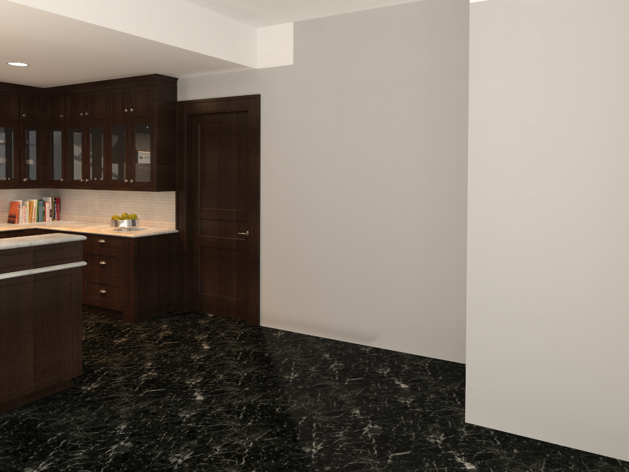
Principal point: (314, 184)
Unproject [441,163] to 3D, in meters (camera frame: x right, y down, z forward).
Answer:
(1.05, -0.18, 4.48)

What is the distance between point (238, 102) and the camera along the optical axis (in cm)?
557

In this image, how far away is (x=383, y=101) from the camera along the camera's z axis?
4746 mm

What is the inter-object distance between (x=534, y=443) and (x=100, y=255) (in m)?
4.54

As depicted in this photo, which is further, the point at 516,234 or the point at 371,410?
the point at 371,410

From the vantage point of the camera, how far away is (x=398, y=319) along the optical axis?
4705 mm

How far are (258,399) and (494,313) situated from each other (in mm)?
1679

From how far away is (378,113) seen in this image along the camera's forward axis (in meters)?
4.77

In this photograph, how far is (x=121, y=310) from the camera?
5655 mm

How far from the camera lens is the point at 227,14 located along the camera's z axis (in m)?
4.98

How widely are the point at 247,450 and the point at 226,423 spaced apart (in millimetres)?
364

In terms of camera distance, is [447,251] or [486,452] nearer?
[486,452]

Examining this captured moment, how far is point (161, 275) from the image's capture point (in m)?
5.86

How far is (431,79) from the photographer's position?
452 cm

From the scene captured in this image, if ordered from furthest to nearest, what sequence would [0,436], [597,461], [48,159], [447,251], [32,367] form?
[48,159] → [447,251] → [32,367] → [0,436] → [597,461]

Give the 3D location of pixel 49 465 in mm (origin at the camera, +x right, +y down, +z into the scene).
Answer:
(-1397, 1479, 2858)

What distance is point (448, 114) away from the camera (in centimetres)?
445

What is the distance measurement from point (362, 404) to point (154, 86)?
3880 mm

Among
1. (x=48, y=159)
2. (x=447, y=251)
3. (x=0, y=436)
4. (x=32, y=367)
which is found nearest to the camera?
(x=0, y=436)

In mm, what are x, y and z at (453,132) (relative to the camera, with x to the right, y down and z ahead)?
(1132, -427, 4432)

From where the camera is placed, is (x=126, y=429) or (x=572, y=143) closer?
(x=572, y=143)

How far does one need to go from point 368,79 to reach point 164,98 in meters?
2.35

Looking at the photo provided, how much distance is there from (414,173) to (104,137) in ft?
12.0
